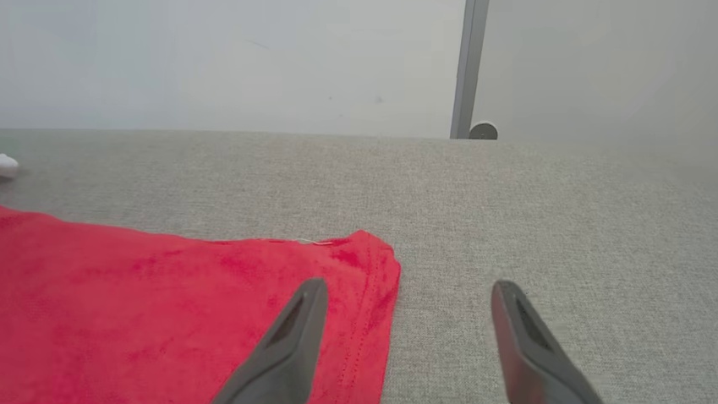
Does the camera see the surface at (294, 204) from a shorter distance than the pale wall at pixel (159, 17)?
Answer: Yes
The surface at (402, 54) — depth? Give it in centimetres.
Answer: 54.6
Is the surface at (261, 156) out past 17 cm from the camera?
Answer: Yes
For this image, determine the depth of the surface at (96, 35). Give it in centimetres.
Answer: 56.3
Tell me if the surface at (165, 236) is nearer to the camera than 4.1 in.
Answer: No
